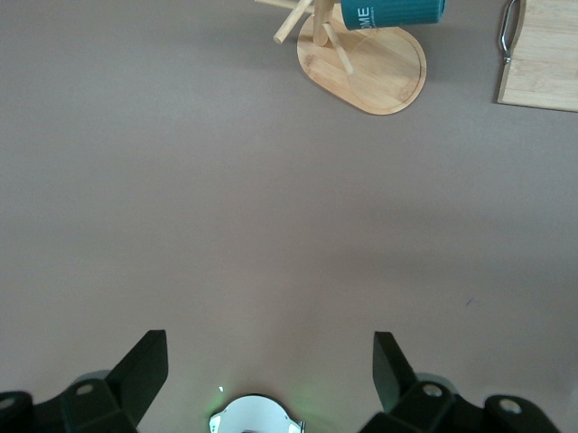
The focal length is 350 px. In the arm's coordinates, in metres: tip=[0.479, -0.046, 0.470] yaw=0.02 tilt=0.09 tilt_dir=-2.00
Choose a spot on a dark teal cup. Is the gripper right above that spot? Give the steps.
Dark teal cup: pixel (362, 13)
Where the gripper would land: (296, 210)
Error right in the picture ≈ 0.081 m
Error up in the picture ≈ 0.239 m
Picture right, in the arm's axes = (cos(yaw), sin(yaw)) = (cos(0.02), sin(0.02)) = (1.000, 0.020)
Picture up, in the arm's axes = (-sin(yaw), cos(yaw)) = (-0.020, 1.000)
Move = error right × picture right + error up × picture up = 0.081 × (1.000, 0.020) + 0.239 × (-0.020, 1.000) = (0.076, 0.241) m
Target = tip + move = (0.479, -0.046) + (0.076, 0.241) = (0.555, 0.195) m
Length of the move = √(0.076² + 0.241²) = 0.253 m
Lined up (within 0.02 m)? 0.253 ≥ 0.02, so no
